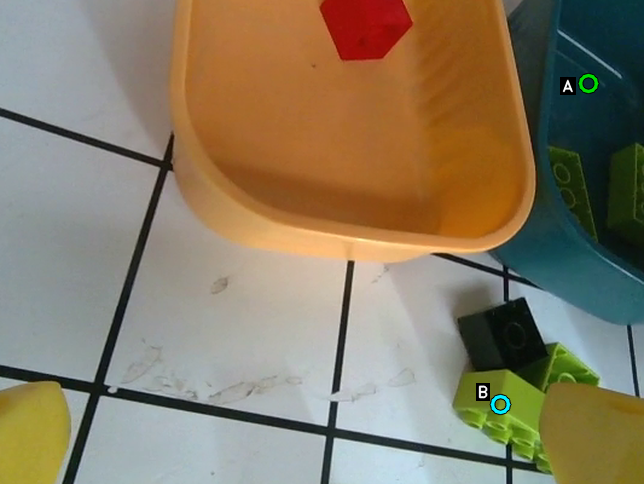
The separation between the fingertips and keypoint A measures 38.4 cm.
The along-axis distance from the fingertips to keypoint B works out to 8.5 cm.
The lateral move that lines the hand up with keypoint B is 8.8 cm right.
